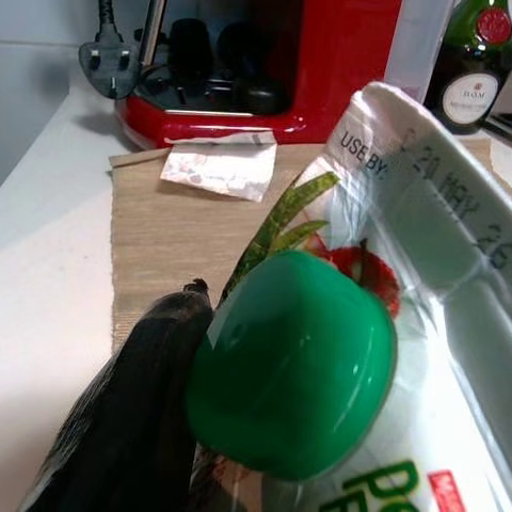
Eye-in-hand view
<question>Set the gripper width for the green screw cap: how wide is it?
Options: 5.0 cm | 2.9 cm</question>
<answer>2.9 cm</answer>
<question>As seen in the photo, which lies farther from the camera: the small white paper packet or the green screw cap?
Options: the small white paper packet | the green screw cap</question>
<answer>the small white paper packet</answer>
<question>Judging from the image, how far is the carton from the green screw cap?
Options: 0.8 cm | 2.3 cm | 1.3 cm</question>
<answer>2.3 cm</answer>
